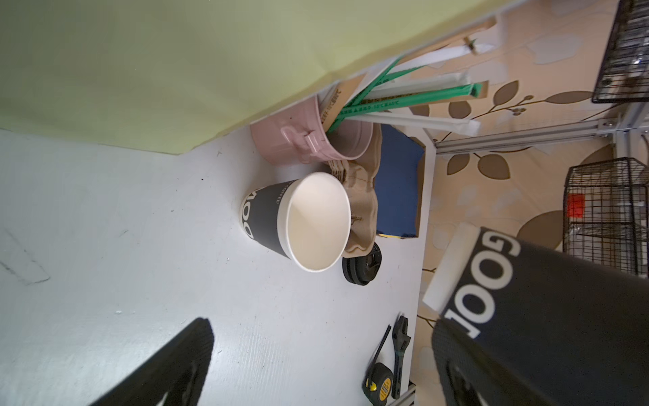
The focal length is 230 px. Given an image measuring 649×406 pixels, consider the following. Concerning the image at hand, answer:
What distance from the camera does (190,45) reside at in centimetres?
6.0

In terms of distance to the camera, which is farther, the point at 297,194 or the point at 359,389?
the point at 359,389

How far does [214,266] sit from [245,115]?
0.645ft

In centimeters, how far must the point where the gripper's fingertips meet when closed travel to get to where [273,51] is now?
9.6

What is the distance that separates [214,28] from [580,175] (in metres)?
0.720

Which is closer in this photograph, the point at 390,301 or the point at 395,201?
the point at 395,201

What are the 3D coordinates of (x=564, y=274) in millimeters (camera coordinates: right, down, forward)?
(131, 36, 122)

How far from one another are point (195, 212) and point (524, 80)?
684 millimetres

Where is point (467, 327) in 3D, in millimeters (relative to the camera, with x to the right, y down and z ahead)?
(87, 70, 136)

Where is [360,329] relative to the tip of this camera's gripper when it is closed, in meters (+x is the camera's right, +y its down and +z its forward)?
(0.075, 0.189, 0.367)

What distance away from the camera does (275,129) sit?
235 millimetres

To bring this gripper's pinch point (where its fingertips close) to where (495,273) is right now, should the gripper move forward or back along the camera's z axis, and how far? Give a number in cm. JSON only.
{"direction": "forward", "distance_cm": 4.1}

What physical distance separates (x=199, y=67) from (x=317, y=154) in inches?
6.33

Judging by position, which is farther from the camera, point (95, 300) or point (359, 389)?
point (359, 389)

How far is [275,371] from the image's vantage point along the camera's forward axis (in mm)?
313

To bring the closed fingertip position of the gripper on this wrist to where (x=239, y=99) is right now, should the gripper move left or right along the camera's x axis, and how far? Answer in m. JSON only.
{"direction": "left", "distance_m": 0.033}

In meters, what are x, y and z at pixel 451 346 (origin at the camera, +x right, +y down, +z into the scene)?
(0.046, 0.048, 0.081)

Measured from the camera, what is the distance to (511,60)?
45.8 centimetres

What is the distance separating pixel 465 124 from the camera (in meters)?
0.219

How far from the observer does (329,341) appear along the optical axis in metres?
0.395

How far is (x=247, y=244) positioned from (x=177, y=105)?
0.203 meters

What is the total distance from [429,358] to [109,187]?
0.844 m

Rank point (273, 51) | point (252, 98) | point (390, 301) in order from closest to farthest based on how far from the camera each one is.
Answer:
point (273, 51) → point (252, 98) → point (390, 301)

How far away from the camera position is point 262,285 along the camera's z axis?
0.295 meters

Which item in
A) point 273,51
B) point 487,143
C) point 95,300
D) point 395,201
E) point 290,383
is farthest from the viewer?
point 487,143

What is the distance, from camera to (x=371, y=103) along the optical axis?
23.4 cm

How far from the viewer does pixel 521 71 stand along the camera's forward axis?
0.477m
